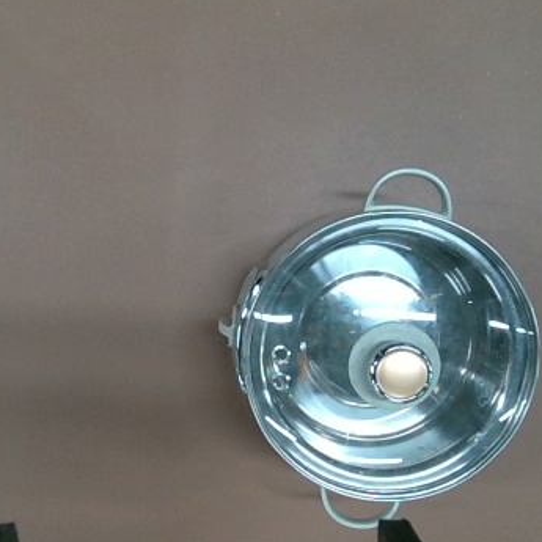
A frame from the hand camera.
Q: If the image were mistakenly rotated a full 360 degrees, which side of centre would the pot at pixel (x=384, y=335) land on, left or right?
A: right
Q: If the pot at pixel (x=384, y=335) were slid straight up to the top edge of the photo, would it still be in the left half?
A: no
